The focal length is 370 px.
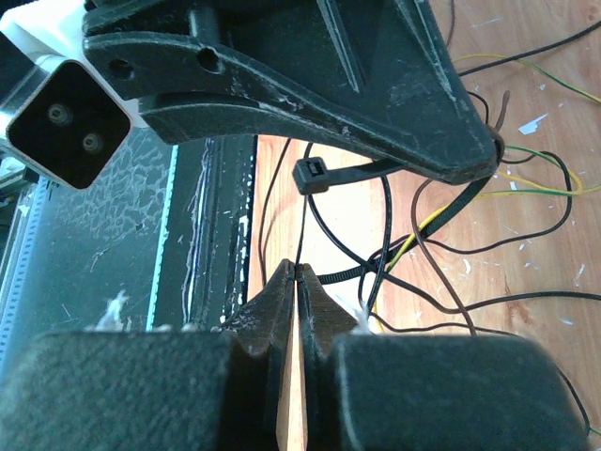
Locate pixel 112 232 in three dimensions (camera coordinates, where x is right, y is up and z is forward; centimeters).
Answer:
(-24.1, -1.2, 47.1)

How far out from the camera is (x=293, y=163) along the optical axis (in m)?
0.334

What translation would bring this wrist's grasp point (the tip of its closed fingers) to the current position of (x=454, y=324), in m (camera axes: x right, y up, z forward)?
(0.104, -0.044, 0.078)

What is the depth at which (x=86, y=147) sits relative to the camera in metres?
0.150

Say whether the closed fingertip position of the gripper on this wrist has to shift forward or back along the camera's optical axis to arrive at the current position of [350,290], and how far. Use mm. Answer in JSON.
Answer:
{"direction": "forward", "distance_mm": 121}

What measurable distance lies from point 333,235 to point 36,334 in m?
0.480

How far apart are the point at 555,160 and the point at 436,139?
0.592 feet

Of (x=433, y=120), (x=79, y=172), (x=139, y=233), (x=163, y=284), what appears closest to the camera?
(x=433, y=120)

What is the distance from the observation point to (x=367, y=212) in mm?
280

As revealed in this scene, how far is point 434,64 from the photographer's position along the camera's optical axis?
0.095 metres

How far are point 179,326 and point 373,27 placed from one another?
0.330 metres

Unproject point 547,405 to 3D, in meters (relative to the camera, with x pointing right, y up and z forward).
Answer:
(0.020, -0.015, 0.030)

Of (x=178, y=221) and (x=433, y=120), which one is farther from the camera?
(x=178, y=221)

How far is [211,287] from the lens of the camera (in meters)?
0.352

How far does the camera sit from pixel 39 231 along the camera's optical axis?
0.592 m

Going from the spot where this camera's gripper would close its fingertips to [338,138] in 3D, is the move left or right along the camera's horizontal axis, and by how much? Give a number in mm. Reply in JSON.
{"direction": "right", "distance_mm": 18}

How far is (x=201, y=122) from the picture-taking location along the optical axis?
0.427 feet

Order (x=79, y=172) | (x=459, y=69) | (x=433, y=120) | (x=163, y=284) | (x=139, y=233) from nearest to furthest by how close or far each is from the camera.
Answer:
1. (x=433, y=120)
2. (x=79, y=172)
3. (x=459, y=69)
4. (x=163, y=284)
5. (x=139, y=233)

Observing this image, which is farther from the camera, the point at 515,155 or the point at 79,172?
the point at 515,155

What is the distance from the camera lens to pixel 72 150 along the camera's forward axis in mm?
146

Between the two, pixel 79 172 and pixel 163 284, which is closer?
pixel 79 172

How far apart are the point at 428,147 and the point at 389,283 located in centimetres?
18.0

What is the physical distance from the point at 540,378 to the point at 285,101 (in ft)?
0.295

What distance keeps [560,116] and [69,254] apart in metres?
0.584

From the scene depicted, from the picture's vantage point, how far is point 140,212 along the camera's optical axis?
1.470 feet

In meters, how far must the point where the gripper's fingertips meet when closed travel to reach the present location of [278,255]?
0.167

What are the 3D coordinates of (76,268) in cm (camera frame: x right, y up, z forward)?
(-30.4, -6.2, 49.7)
